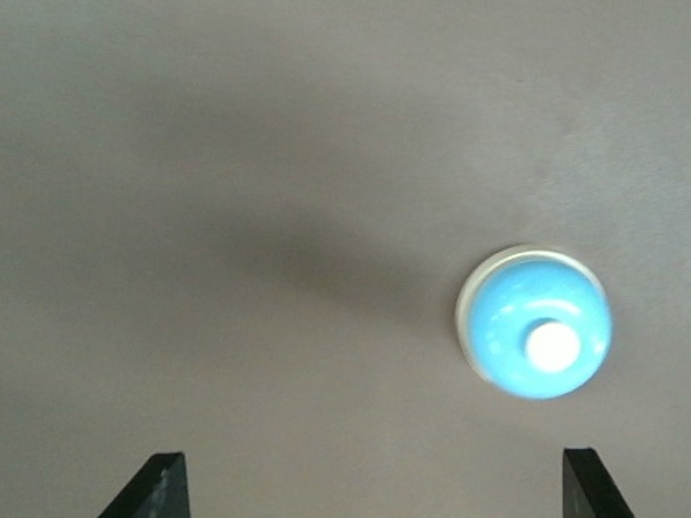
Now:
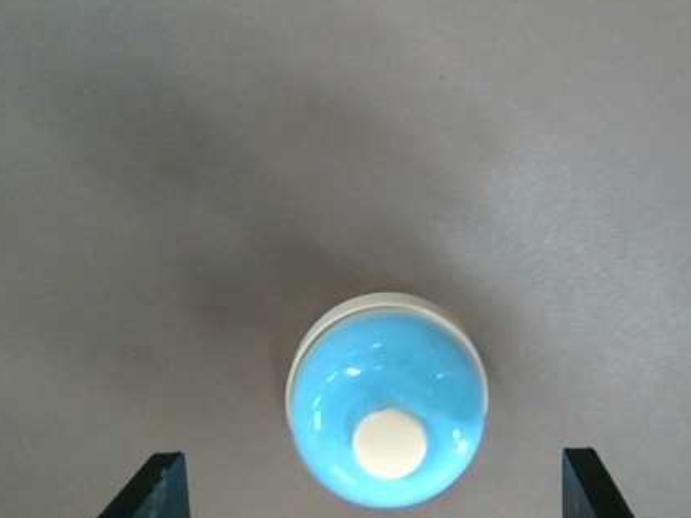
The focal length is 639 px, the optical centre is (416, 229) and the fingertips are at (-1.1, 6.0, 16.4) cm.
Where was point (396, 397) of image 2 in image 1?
[547, 316]
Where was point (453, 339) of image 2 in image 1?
[572, 268]
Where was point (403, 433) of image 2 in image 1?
[562, 339]
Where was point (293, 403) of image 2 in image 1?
[472, 339]
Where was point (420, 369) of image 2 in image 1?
[558, 293]
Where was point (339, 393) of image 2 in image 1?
[507, 324]
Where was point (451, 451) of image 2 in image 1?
[593, 346]
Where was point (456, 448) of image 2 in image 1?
[596, 343]
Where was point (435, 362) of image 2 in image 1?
[567, 286]
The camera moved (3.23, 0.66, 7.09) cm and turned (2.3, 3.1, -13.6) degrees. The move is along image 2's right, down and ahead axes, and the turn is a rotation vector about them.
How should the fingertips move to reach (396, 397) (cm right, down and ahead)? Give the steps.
In image 1: (547, 316)
Lens distortion: small
Corrected for the turn = (547, 316) rotated by (-2.3, -3.1, 13.6) degrees = (485, 366)
Shift in x = 485 - 396 = 89 px
Pixels from centre = 485 - 416 = 69 px
Depth = (focal length × move right - pixels from centre × move ahead) / shift = (639 × 3.23 - 69 × 7.09) / 89 = (2063.97 - 489.21) / 89 = 1574.76 / 89 = 17.7 cm
Right of the camera = (x - centre x) × depth / focal length = (396 - 416) × 17.7 / 639 = -0.6 cm
Down from the camera = (y - centre y) × depth / focal length = (397 - 229) × 17.7 / 639 = 4.7 cm
Offset = (right, down, depth) - fingertips = (-0.6, 4.7, 17.7) - (-1.1, 6.0, 16.4) = (0.5, -1.3, 1.3) cm
Would the fingertips close on that exact spot? maybe
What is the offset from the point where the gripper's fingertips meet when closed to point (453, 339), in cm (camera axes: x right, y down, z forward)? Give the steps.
In image 1: (572, 268)
Lens distortion: small
Corrected for the turn = (572, 268) rotated by (-2.3, -3.1, 13.6) degrees = (520, 324)
Shift in x = 520 - 453 = 67 px
Pixels from centre = 520 - 416 = 104 px
Depth = (focal length × move right - pixels from centre × move ahead) / shift = (639 × 3.23 - 104 × 7.09) / 67 = (2063.97 - 737.36) / 67 = 1326.61 / 67 = 19.8 cm
Right of the camera = (x - centre x) × depth / focal length = (453 - 416) × 19.8 / 639 = 1.1 cm
Down from the camera = (y - centre y) × depth / focal length = (339 - 229) × 19.8 / 639 = 3.4 cm
Offset = (right, down, depth) - fingertips = (1.1, 3.4, 19.8) - (-1.1, 6.0, 16.4) = (2.2, -2.6, 3.4) cm
Would the fingertips close on that exact spot? no
